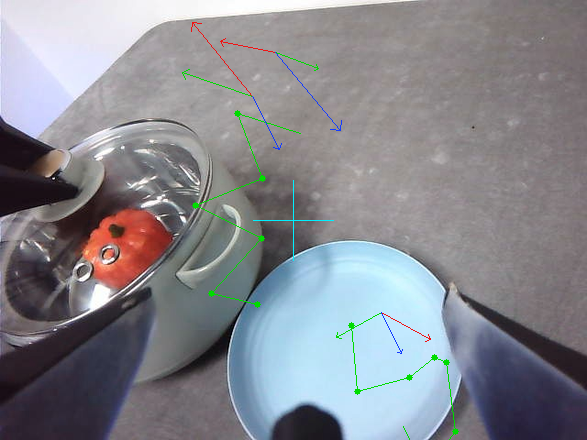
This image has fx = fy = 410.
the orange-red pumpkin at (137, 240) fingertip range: 11.7 inches
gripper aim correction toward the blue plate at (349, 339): 1.7 inches to the right, 6.4 inches down
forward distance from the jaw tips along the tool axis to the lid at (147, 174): 13.3 inches
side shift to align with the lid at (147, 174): 6.8 inches to the left
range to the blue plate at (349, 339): 14.6 inches
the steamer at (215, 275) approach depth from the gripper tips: 7.4 inches
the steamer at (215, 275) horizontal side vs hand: left
